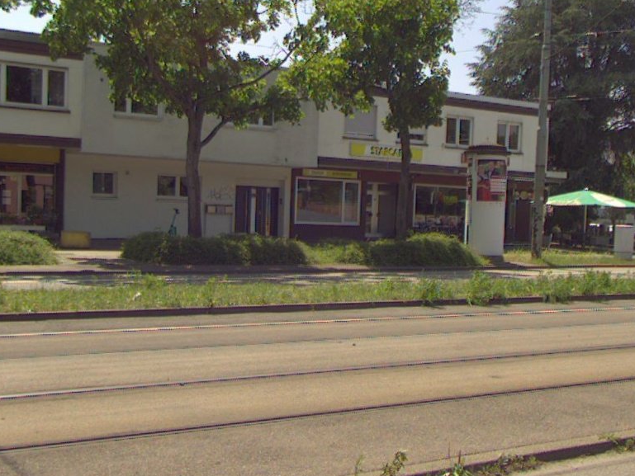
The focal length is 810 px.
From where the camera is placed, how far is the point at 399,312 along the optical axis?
1269 centimetres

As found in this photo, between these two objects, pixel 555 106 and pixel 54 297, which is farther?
pixel 555 106

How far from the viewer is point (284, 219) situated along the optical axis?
116 feet

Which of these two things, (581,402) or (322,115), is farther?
(322,115)

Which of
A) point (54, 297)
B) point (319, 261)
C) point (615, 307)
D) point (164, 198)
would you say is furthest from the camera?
point (164, 198)

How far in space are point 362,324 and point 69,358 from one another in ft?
14.9

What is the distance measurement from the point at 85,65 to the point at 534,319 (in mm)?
20415

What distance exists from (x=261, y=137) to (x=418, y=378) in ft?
83.1

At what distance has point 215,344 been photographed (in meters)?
9.08

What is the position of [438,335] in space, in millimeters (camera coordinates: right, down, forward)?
(1495, 1182, 10436)

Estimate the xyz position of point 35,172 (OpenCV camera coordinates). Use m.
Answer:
(-11.10, -2.51, 31.09)

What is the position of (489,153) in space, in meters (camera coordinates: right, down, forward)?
(6.09, -2.91, 29.82)

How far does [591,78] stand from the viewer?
48462mm

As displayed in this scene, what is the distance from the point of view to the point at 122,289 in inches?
471

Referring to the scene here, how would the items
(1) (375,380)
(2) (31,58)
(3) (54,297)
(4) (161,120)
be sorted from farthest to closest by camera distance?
(4) (161,120) → (2) (31,58) → (3) (54,297) → (1) (375,380)

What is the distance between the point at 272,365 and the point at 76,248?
16.8m

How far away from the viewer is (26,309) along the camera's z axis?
10306 mm

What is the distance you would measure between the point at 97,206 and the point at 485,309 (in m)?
20.4

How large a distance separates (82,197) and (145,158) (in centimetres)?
297

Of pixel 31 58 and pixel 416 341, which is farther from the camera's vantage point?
pixel 31 58

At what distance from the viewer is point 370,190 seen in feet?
130

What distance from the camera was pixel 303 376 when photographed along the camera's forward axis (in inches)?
300

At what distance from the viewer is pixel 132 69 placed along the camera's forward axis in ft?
77.0
